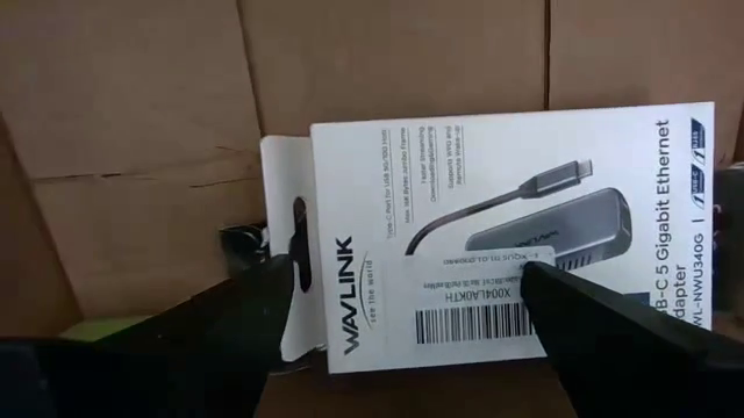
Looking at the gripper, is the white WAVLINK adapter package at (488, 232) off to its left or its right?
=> right
